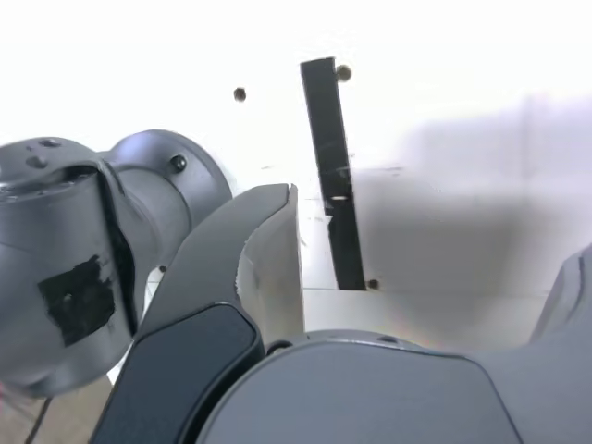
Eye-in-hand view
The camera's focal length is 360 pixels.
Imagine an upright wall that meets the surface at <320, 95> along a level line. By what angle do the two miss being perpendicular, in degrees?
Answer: approx. 0°
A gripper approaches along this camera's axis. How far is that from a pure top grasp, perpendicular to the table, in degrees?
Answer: approx. 30°
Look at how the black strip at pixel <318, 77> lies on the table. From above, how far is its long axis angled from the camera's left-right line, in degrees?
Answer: approx. 79°
